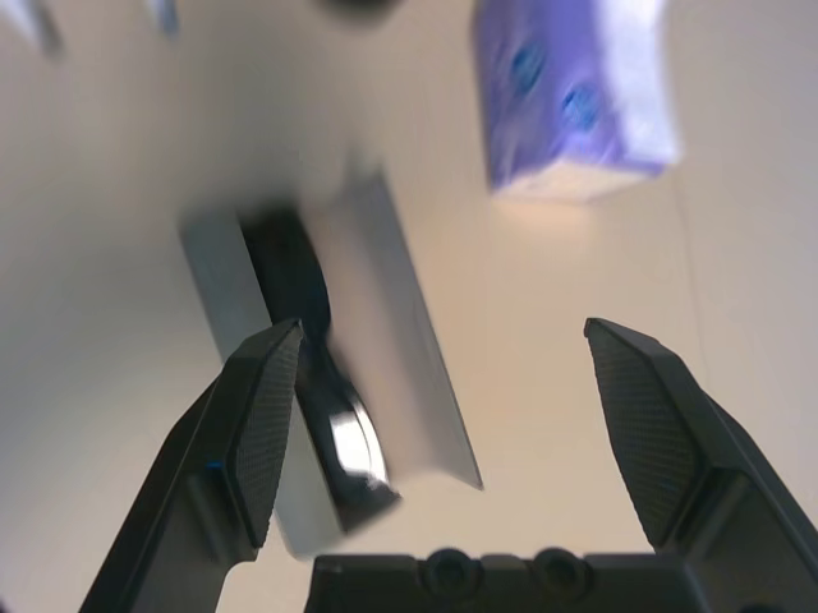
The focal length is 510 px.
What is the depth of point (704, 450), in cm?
7.7
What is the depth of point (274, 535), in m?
0.225
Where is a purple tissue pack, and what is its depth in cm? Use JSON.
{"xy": [580, 127], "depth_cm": 24.3}
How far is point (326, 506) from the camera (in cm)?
22.3
